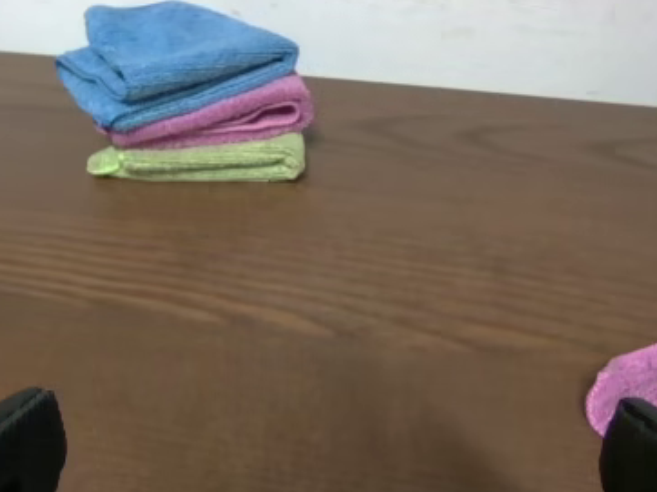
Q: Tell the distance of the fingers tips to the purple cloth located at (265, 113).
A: Estimated at 14.8 in.
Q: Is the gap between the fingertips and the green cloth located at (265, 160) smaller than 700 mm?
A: Yes
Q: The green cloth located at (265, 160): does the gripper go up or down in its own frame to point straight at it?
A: Move the gripper down.
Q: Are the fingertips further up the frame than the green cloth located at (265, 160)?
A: No.
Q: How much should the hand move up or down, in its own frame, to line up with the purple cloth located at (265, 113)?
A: You'd move 2.2 in down.
